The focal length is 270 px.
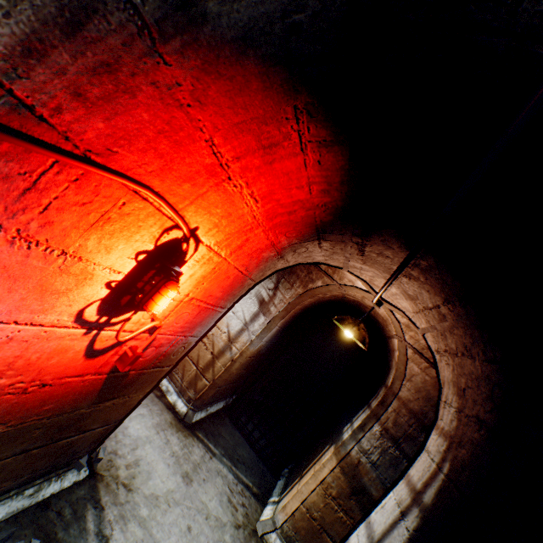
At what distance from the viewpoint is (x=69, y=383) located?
1479 mm

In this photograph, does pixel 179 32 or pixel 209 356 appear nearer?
pixel 179 32

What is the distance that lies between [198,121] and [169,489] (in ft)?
11.8

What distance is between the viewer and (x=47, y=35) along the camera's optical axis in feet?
1.85

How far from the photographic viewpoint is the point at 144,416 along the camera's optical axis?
3.49 m

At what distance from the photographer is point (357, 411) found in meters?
4.20

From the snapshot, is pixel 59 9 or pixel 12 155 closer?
pixel 59 9

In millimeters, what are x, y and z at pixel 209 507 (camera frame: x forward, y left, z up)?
(3129, 709, -2723)

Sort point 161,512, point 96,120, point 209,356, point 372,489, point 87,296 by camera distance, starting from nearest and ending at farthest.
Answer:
point 96,120
point 87,296
point 161,512
point 372,489
point 209,356

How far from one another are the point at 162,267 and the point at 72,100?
74cm

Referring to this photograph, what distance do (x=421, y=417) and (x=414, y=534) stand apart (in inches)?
93.5

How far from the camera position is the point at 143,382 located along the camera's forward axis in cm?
213

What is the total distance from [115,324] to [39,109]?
1048 millimetres

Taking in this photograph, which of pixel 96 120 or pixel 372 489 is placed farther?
pixel 372 489

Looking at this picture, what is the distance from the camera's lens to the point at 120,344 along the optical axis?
1.56 meters

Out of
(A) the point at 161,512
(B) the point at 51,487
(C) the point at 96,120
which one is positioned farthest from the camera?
(A) the point at 161,512

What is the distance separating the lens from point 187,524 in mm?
2758

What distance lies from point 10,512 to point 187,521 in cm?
163

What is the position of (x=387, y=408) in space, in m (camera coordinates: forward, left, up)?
(3.47, -1.48, -1.75)

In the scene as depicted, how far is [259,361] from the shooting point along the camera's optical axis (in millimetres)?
5164

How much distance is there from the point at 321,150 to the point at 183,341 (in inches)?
68.6

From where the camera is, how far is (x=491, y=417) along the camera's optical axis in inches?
50.7

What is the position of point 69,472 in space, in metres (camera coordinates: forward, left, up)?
(2.19, 1.63, -1.62)
